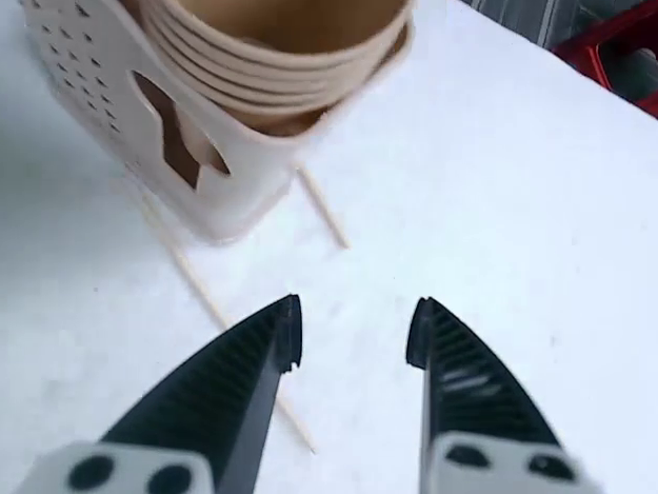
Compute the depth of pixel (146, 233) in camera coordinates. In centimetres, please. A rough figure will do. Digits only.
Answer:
28
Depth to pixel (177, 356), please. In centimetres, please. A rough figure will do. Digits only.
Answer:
27
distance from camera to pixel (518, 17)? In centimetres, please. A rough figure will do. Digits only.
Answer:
139
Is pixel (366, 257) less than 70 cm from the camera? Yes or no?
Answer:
Yes
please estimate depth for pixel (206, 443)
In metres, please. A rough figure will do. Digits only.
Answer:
0.08
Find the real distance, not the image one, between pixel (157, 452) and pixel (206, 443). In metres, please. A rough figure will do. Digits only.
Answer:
0.01
